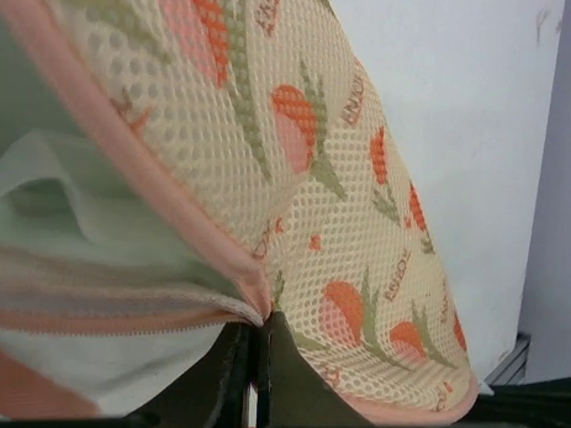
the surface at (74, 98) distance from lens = 4 inches.
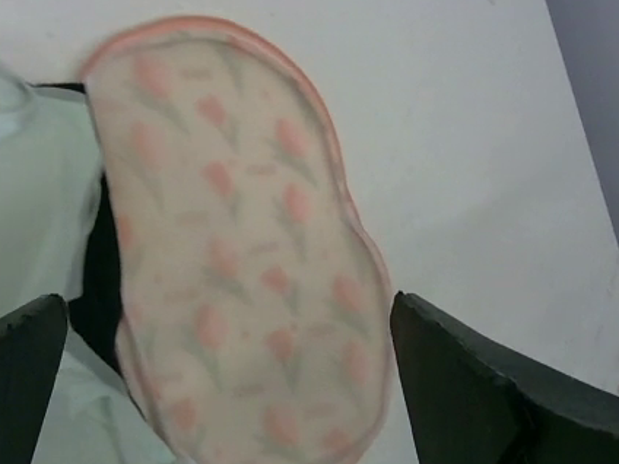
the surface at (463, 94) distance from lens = 20 inches.
